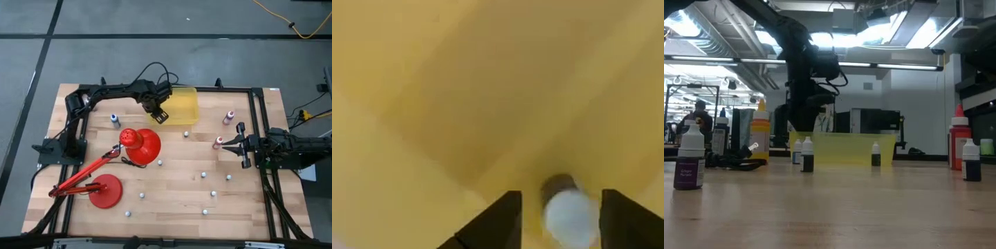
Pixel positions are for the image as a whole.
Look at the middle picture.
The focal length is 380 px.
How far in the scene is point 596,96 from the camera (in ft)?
0.52

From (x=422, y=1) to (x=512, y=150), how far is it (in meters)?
0.07

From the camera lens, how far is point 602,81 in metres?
0.16

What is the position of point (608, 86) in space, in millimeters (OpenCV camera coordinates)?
(46, -16, 157)

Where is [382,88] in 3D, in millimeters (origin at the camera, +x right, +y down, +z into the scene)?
(-48, -15, 161)

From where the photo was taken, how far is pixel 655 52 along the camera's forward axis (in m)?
0.15

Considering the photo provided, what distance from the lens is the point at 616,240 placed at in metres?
0.09

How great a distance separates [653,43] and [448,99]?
0.09 m

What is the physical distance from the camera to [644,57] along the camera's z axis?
155mm

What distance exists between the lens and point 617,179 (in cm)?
16.1

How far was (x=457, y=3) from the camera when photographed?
0.513 feet

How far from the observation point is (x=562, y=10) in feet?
0.51

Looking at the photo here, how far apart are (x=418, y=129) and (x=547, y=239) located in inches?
2.90

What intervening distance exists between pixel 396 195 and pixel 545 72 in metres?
0.08
